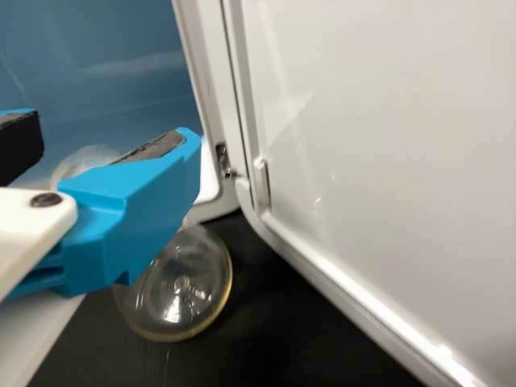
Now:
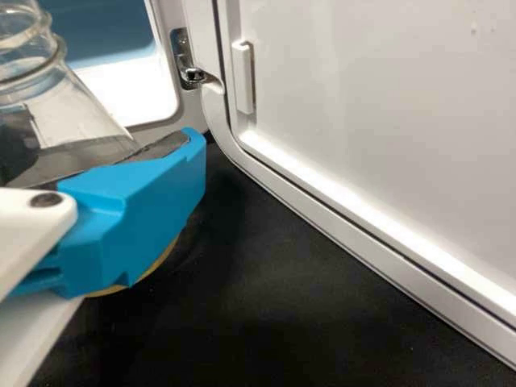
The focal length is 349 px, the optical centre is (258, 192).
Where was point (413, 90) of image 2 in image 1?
[356, 209]
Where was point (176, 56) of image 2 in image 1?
[219, 159]
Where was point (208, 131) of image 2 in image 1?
[240, 206]
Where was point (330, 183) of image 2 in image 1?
[320, 256]
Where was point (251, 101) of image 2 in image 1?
[267, 195]
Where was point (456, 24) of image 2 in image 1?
[369, 181]
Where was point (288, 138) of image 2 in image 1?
[292, 221]
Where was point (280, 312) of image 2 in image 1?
[284, 349]
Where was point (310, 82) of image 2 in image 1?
[301, 191]
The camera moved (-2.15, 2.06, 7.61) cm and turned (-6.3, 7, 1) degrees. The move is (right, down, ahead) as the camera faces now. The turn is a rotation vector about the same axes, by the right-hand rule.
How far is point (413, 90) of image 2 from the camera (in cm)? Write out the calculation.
Match in image 1: (356, 209)
Lens distortion: small
Corrected for the turn = (356, 209) rotated by (6.3, -7, -1) degrees = (311, 169)
Parallax in x = 311 − 413 = -102 px
Pixels from centre = 311 − 258 = 53 px
Depth = (focal length × move right − pixels from centre × move ahead) ÷ parallax = (349 × (-2.15) − 53 × 7.61) ÷ (-102) = (-750.35 − 403.33) ÷ (-102) = -1153.68 ÷ (-102) = 11.3 cm
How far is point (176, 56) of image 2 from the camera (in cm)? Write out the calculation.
Match in image 1: (219, 159)
Lens distortion: small
Corrected for the turn = (219, 159) rotated by (6.3, -7, -1) degrees = (173, 120)
Parallax in y = 120 − 56 = 64 px
Pixels from centre = 120 − 192 = -72 px
Depth = (focal length × move down − pixels from centre × move ahead) ÷ parallax = (349 × 2.06 − (-72) × 7.61) ÷ 64 = (718.94 − (-547.92)) ÷ 64 = 1266.86 ÷ 64 = 19.8 cm
